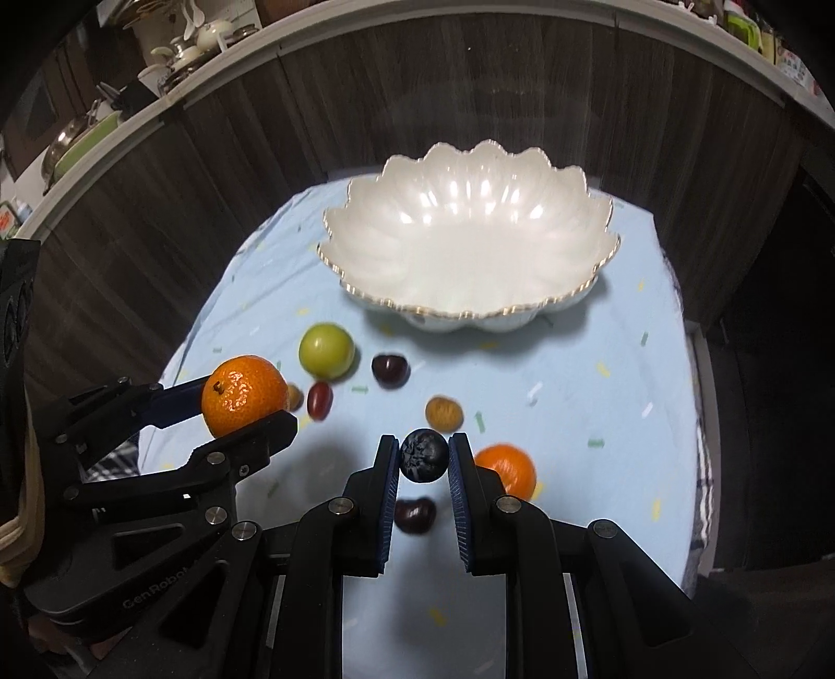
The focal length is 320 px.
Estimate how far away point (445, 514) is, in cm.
20.4
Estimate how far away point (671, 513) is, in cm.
16.3
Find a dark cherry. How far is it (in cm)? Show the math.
Pixel: (390, 371)
Edges: (371, 371), (410, 371)
Span in the image = 410 - 371 = 39 px
True span: about 3.1 cm
Distance from the camera = focal length * true span / span in the image = 320 * 3.1 / 39 = 25.4 cm
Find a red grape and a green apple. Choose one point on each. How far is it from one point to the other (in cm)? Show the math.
Red grape: pixel (320, 401), depth: about 25.5 cm
Green apple: pixel (326, 350), depth: about 25.0 cm
Difference in the image plane: about 4.2 cm
Depth difference = 25.5 - 25.0 = 0.5 cm
Straight-line distance = sqrt(difference in the image plane^2 + depth difference^2) = sqrt(4.2^2 + 0.5^2) = 4.2 cm
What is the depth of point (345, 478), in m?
0.23
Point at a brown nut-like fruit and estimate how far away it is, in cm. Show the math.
Pixel: (444, 413)
Edges: (426, 405), (462, 423)
Span in the image = sqrt((462 - 426)^2 + (423 - 405)^2) = 40 px
True span: about 2.9 cm
Distance from the camera = focal length * true span / span in the image = 320 * 2.9 / 40 = 23.2 cm
